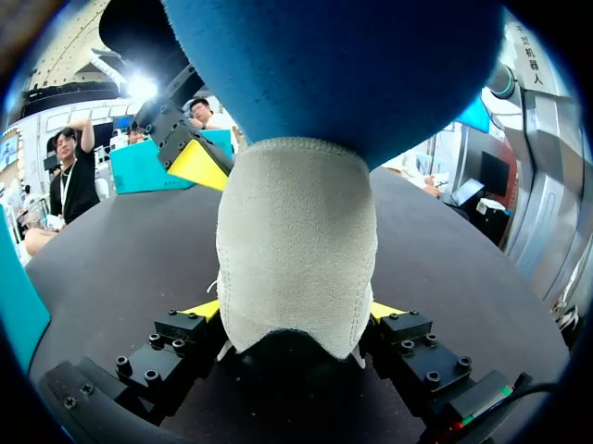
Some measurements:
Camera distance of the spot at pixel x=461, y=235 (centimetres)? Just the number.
25.2
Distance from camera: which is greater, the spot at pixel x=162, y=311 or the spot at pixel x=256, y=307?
spot at pixel x=162, y=311
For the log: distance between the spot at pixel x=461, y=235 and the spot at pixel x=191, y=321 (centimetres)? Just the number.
38.6
